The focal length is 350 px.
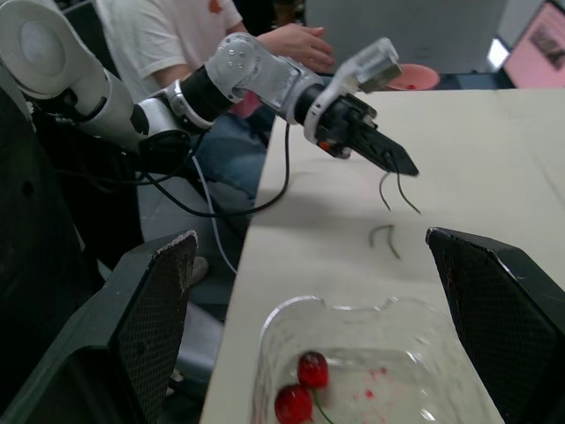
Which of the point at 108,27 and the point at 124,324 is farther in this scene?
the point at 108,27

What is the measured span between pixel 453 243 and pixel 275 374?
277mm

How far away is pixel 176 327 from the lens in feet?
0.27

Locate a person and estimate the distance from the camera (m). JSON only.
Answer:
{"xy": [167, 26], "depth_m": 0.812}

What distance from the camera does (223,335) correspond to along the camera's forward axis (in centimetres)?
35.3

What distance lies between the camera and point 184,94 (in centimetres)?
41.1

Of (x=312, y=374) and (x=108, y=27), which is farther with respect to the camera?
(x=108, y=27)

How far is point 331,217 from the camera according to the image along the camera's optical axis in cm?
44.7

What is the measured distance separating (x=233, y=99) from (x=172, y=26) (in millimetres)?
568

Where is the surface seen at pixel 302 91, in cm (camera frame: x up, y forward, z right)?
(13.6, 38.5, 2.0)

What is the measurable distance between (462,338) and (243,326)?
0.975 feet

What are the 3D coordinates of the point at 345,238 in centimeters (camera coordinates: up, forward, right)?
(-3.0, 42.3, 7.4)

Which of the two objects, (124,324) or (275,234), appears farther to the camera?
(275,234)

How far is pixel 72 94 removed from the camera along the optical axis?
0.32 metres

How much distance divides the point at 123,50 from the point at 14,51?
25.02 inches

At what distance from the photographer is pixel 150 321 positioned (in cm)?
6.8

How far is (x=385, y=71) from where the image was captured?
1.154ft

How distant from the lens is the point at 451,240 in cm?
8.9
